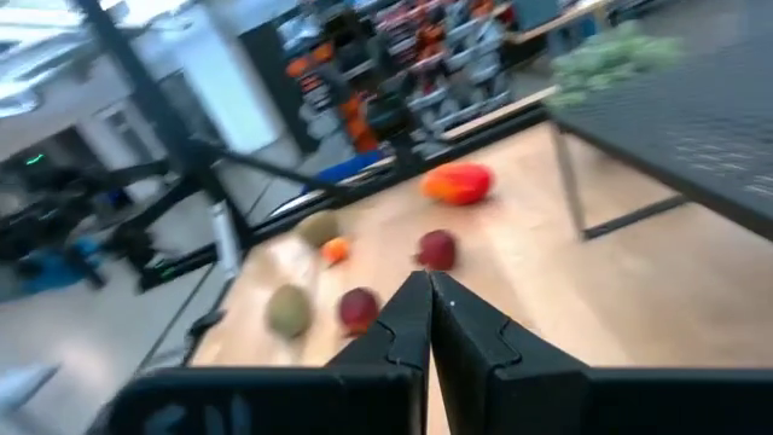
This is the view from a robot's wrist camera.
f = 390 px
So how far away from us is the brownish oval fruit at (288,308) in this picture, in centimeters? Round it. Roughly 46 cm
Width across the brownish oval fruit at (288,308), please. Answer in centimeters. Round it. Roughly 5 cm
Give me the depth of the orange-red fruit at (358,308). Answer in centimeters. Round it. Roughly 40 cm
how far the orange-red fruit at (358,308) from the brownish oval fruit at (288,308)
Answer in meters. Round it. Roughly 0.11 m
